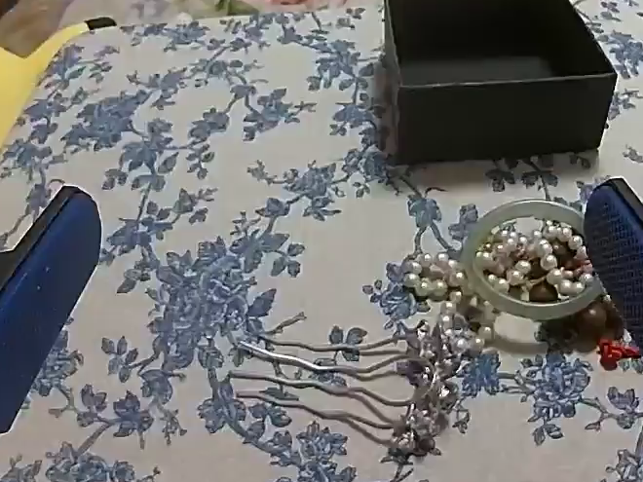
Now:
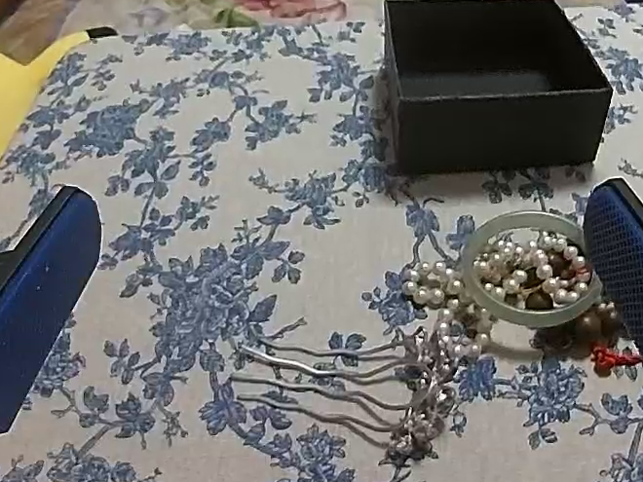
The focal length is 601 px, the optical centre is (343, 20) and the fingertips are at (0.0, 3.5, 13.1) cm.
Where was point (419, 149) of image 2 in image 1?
[420, 137]
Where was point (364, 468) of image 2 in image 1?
[366, 466]
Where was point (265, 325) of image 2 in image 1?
[264, 320]
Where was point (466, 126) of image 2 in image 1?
[467, 113]
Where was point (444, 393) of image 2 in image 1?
[446, 389]
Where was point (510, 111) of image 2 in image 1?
[513, 97]
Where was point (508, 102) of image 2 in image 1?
[510, 89]
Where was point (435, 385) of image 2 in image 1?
[438, 380]
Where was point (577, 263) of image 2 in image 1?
[581, 253]
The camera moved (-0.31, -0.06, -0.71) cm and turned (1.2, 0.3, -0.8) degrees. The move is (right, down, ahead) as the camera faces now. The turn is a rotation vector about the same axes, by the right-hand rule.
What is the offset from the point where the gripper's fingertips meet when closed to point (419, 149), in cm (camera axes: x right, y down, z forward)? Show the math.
Same point in image 1: (420, 137)
Lens distortion: small
With the camera's turn undone = (420, 137) rotated by (-1.2, -0.3, 0.8) degrees = (415, 151)
Shift in x = 415 - 419 = -4 px, too small to triangulate
Estimated depth ≈ 34.3 cm
Right of the camera ≈ 4.4 cm
Down from the camera ≈ 7.5 cm
From the fingertips = (right, down, depth) - fingertips = (4.4, 7.5, 34.3) - (0.0, 3.5, 13.1) = (4.4, 4.0, 21.2) cm
Between the fingers? no
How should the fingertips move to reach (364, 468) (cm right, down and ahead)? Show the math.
Same point in image 1: (366, 466)
Lens distortion: too large to triangulate
Estimated depth ≈ 19.1 cm
Right of the camera ≈ 0.9 cm
Down from the camera ≈ 18.0 cm
From the fingertips = (right, down, depth) - fingertips = (0.9, 18.0, 19.1) - (0.0, 3.5, 13.1) = (0.9, 14.5, 6.0) cm
Between the fingers? no
